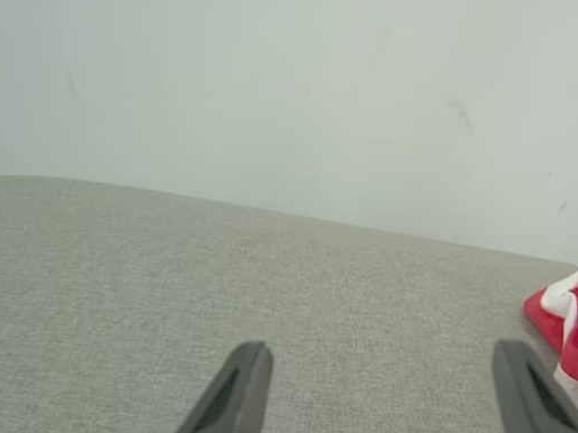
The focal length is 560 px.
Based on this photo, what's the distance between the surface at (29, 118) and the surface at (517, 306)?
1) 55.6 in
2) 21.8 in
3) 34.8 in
2
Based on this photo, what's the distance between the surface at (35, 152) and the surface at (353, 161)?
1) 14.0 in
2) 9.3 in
1
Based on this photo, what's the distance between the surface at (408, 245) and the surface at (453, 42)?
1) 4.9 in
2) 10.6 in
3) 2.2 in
2
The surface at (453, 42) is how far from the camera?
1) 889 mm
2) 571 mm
2
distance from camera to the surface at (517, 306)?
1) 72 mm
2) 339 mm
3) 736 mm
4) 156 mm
2
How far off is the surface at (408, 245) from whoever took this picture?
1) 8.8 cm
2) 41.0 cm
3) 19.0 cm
2
